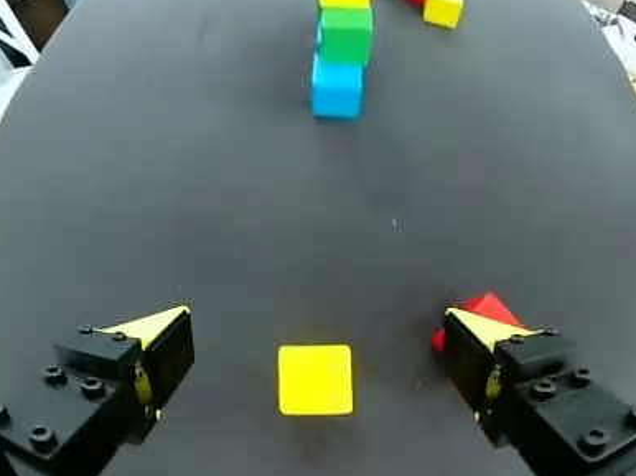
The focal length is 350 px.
> Range to pixel (149, 310)?
[A] 70.0 cm
[B] 35.2 cm
[C] 17.7 cm
[D] 8.9 cm
C
> What distance separates the lone yellow cube at (315, 379) from the camera?
[A] 14.0 cm
[B] 6.4 cm
[C] 2.9 cm
[D] 30.7 cm
A
> Which one is farther, camera-wise: pixel (208, 463) or pixel (317, 116)?
[A] pixel (208, 463)
[B] pixel (317, 116)
B
